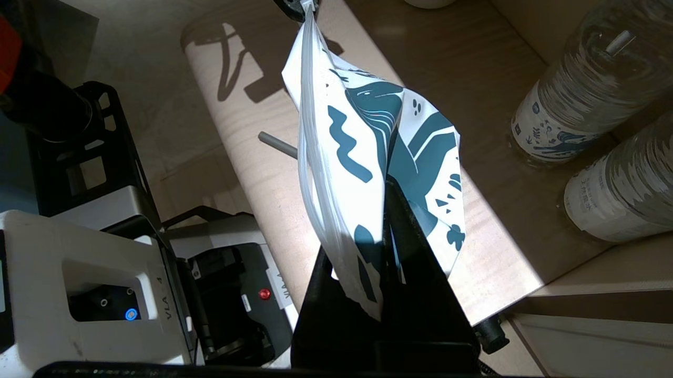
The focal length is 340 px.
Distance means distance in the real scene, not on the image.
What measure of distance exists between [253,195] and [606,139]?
1.163 ft

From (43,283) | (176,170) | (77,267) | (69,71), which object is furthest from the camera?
(69,71)

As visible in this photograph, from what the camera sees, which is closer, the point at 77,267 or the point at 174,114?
the point at 77,267

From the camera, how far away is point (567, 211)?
299 mm

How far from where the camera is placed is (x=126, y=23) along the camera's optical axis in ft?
4.992

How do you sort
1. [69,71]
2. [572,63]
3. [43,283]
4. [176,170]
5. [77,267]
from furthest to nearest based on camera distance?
[69,71] → [176,170] → [77,267] → [43,283] → [572,63]

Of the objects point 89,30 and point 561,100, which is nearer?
point 561,100

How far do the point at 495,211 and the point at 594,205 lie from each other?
7.8 cm

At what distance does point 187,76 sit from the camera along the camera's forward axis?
137.9 cm

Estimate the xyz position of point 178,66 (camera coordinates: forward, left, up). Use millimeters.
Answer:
(1402, 667, 503)

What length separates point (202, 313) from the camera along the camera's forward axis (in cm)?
55.5

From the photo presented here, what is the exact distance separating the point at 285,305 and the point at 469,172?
2.056 feet

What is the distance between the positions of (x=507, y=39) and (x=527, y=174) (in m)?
0.167

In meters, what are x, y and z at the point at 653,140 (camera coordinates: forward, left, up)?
(0.207, -0.192, 0.029)

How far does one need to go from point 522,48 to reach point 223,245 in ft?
2.541

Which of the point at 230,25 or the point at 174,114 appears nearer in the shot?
the point at 230,25

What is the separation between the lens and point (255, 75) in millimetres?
404

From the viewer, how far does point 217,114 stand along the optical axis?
0.392 metres

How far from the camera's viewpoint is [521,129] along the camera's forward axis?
1.021 ft

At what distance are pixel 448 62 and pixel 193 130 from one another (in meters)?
1.128

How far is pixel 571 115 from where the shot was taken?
254 mm

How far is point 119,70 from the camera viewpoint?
1.434m

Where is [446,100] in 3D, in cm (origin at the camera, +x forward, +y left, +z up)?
(37.0, -11.5, 9.6)
